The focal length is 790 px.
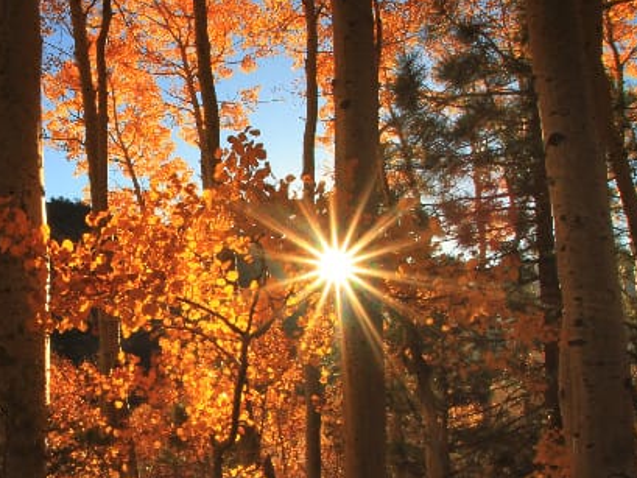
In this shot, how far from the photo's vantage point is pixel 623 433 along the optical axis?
4.48 m

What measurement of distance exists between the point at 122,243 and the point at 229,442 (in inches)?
52.5

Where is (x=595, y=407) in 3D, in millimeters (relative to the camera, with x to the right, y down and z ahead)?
(1415, 913, 4489)

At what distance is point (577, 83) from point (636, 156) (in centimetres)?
438

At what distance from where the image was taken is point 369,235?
15.6 feet

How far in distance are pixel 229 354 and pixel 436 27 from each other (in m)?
5.58

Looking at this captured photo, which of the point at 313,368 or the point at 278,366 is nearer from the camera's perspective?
the point at 278,366

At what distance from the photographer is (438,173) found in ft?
30.9

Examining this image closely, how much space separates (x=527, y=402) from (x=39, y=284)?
20.6ft

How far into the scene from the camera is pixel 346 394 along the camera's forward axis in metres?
4.62

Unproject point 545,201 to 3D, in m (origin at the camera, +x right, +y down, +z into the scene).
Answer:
(2.24, -0.32, 8.97)

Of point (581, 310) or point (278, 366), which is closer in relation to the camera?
point (581, 310)

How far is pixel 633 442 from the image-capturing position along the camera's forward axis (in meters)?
4.51

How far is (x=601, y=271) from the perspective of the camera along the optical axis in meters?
4.66

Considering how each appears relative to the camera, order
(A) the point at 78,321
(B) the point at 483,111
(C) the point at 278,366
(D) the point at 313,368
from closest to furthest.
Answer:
(A) the point at 78,321 < (C) the point at 278,366 < (D) the point at 313,368 < (B) the point at 483,111

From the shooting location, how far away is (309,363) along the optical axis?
6.64 meters

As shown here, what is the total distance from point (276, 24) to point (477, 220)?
4532mm

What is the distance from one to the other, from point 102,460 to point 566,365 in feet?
10.9

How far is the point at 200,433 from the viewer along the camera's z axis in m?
6.21

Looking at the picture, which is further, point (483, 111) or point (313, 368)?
point (483, 111)

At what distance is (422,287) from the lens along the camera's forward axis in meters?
5.16

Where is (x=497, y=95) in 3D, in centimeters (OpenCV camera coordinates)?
(176, -143, 915)

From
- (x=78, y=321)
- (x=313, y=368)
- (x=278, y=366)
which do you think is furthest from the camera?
(x=313, y=368)
